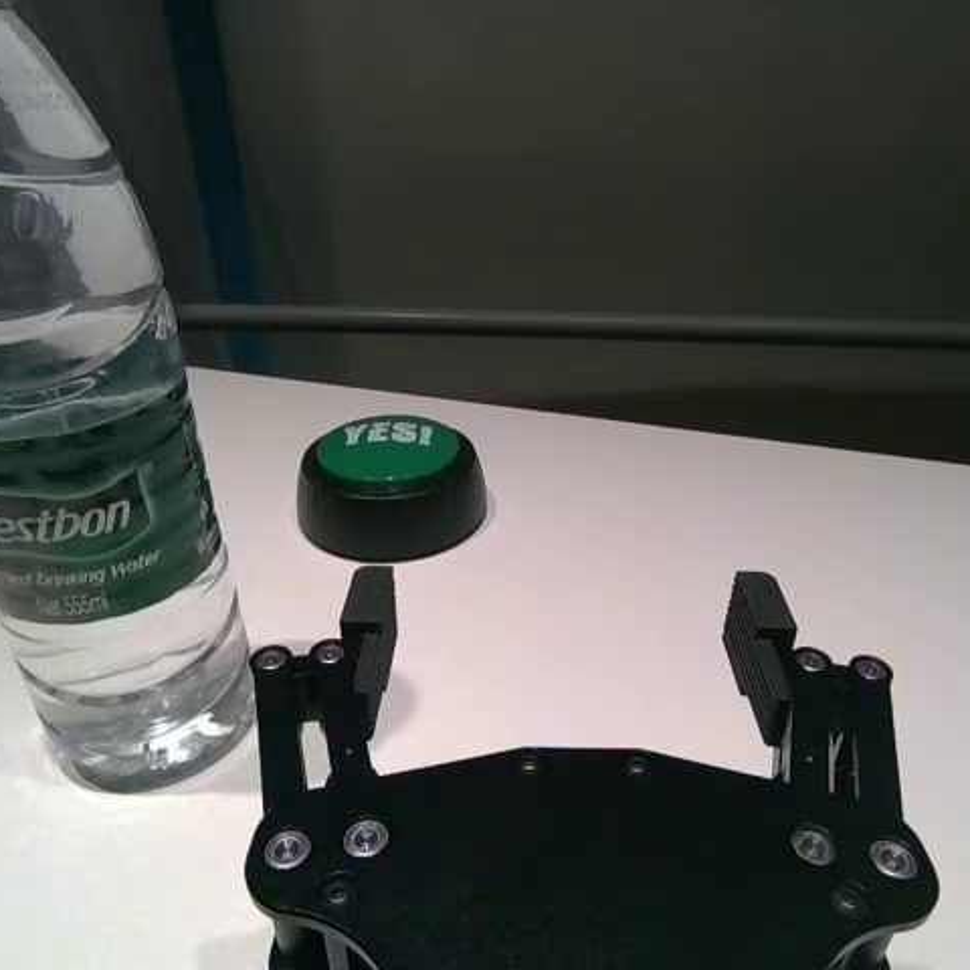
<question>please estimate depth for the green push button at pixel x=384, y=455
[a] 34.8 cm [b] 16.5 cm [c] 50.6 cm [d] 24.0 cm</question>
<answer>[a]</answer>
